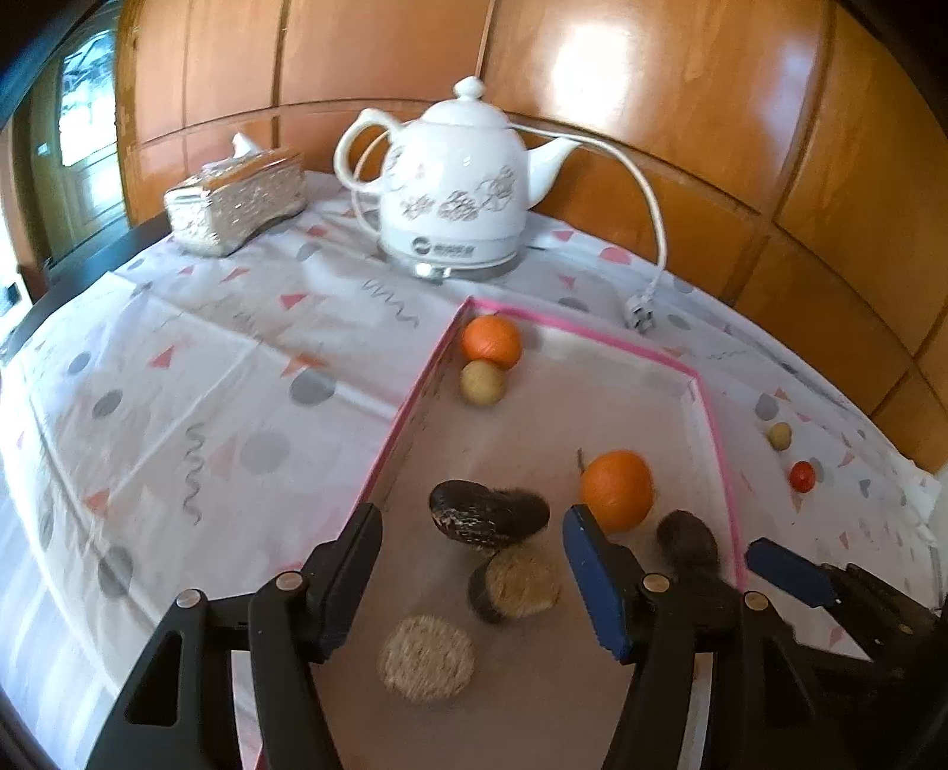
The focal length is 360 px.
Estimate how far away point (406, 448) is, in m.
0.182
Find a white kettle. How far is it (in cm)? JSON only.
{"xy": [459, 183], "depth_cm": 25.5}
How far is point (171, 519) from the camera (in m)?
0.136
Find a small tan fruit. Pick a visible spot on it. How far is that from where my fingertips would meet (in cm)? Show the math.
Where the fingertips would meet: pixel (469, 507), depth ≈ 13.1 cm
Small tan fruit: pixel (481, 381), depth ≈ 20.3 cm
Forward = object depth - fingertip depth = 20.3 - 13.1 = 7.2 cm
Right of the fingertips ≈ 0.7 cm
Down from the fingertips ≈ -5.2 cm
Straight-line distance = √(forward² + right² + down²) = √(7.2² + 0.7² + (-5.2)²) = 8.9 cm
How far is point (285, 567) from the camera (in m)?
0.139
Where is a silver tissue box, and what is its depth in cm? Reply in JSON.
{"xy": [225, 204], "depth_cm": 28.6}
